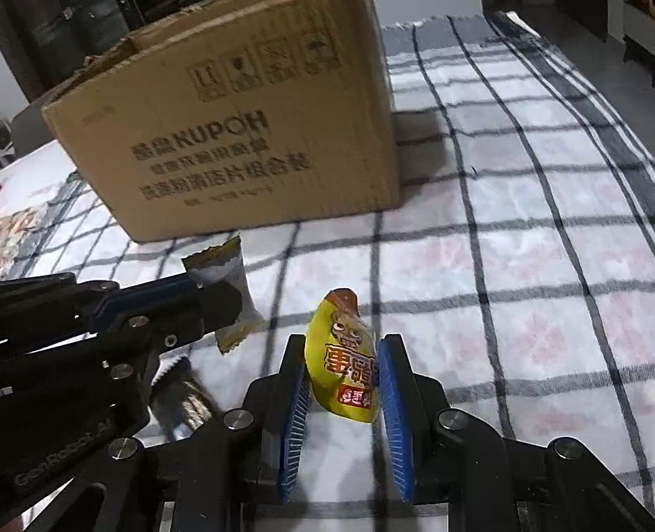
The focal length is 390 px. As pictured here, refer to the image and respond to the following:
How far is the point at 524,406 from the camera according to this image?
155 millimetres

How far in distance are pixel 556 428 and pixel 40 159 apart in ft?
3.331

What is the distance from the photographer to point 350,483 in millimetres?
158

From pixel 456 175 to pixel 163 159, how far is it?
0.675ft

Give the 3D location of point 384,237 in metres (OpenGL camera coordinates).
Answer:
(0.037, 0.018, -0.247)

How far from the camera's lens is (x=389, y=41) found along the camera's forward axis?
1.577 feet

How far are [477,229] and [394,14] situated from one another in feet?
4.120

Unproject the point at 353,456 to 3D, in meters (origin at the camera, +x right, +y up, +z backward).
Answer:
(0.011, -0.089, -0.166)

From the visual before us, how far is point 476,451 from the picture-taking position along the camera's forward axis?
0.069 m

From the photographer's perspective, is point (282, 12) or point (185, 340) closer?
point (185, 340)

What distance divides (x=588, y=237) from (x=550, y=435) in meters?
0.124

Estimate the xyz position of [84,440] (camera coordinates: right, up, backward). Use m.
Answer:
(-0.058, -0.042, -0.073)

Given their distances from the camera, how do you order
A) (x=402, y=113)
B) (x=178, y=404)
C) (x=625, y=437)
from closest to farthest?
(x=625, y=437), (x=178, y=404), (x=402, y=113)

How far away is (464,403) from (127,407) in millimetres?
142

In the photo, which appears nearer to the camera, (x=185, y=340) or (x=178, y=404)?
(x=185, y=340)

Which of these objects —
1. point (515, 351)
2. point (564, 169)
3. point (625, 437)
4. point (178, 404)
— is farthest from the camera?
point (564, 169)

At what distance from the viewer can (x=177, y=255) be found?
296 millimetres

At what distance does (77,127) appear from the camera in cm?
21.9

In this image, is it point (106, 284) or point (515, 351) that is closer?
point (106, 284)

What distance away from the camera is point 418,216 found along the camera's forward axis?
0.820 feet

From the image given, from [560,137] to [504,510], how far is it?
296 mm

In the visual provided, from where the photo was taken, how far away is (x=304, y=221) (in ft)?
0.914

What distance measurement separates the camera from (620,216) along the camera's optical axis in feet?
0.647
